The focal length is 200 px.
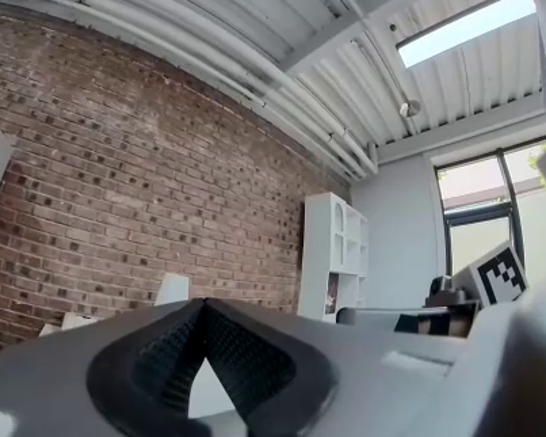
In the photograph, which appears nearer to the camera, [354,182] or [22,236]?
[22,236]

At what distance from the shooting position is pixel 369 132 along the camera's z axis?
107.55 inches

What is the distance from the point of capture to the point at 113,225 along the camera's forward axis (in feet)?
2.657

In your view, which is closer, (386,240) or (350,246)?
(350,246)

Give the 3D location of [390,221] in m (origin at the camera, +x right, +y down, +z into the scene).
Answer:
(1.604, 0.060, 2.801)

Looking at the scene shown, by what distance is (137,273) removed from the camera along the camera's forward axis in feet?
2.915

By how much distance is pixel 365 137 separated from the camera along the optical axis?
2854mm

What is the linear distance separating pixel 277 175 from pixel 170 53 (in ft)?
4.398

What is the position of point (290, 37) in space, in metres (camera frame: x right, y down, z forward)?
(0.253, -1.494, 1.416)

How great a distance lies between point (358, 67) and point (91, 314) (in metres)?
2.796

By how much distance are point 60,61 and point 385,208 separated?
3.661 m

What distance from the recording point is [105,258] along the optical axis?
0.766m

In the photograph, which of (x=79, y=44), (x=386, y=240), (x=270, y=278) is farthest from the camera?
(x=386, y=240)

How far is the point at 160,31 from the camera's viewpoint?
860 millimetres

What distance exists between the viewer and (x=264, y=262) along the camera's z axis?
1.622m

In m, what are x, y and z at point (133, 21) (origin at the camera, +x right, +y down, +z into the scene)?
(-0.751, -1.232, 0.728)

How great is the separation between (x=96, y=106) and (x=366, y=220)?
2908mm

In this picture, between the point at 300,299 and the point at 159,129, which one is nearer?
the point at 159,129

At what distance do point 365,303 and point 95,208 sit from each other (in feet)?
10.027

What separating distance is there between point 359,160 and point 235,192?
2116mm

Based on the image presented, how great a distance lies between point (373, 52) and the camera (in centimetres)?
159.7

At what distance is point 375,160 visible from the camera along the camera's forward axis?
2.903 metres

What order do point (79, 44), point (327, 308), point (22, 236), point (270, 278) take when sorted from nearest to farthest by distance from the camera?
1. point (22, 236)
2. point (79, 44)
3. point (270, 278)
4. point (327, 308)
